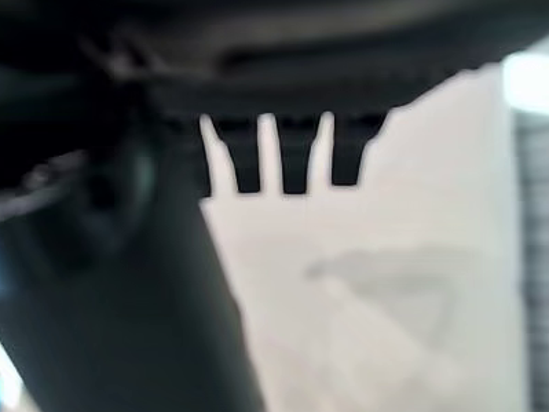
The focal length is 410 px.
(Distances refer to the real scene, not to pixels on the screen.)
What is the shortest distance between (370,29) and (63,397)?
0.077m

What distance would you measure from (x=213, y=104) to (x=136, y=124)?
0.041 feet

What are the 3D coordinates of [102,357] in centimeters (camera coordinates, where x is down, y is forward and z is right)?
(2.5, 7.1, -2.9)

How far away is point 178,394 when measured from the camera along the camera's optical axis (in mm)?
80

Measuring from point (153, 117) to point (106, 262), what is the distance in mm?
24

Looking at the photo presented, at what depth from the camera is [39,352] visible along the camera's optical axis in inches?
2.69

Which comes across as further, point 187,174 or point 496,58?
point 187,174

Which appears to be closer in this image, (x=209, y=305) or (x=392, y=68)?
(x=392, y=68)

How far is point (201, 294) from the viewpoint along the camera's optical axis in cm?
7.8

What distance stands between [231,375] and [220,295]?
18 mm

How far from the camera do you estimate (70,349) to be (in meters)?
0.069

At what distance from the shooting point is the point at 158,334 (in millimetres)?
74

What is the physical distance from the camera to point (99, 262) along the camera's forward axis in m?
0.064

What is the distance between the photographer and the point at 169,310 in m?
0.073

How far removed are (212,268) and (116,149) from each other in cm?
3.1

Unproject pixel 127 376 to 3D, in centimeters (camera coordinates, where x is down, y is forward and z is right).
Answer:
(3.0, 7.5, -2.6)

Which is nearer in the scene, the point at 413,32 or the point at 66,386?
the point at 413,32

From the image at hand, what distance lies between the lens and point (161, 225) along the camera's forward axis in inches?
2.72

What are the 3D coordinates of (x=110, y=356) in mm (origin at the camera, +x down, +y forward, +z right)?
(25, 72, -27)

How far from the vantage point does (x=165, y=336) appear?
7.4cm
